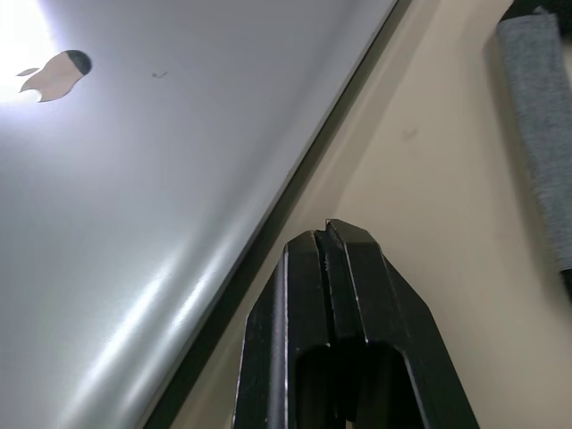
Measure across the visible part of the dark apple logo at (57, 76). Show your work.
True size ≈ 2.2 cm
Endpoints: (32, 89), (90, 60)
Size in the image = sqrt((90 - 32)^2 + (89 - 60)^2) = 65 px
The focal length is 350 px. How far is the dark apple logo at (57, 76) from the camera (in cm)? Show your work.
Depth = focal length * true size / size in the image = 350 * 2.2 / 65 = 11.8 cm
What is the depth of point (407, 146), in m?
0.116
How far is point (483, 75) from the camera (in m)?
0.129
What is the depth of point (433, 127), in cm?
11.9
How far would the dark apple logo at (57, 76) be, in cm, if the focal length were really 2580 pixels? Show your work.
Depth = focal length * true size / size in the image = 2580 * 2.2 / 65 = 87.3 cm
